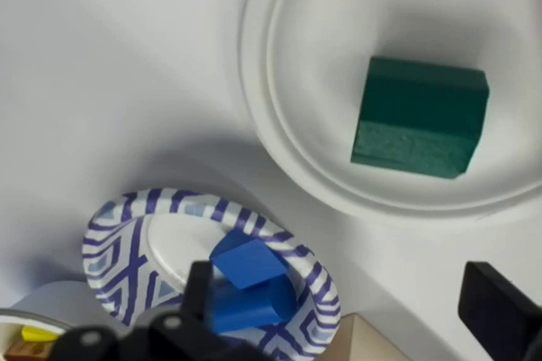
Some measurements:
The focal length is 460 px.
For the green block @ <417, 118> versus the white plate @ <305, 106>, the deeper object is the white plate.
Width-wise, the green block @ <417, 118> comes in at 4 centimeters.
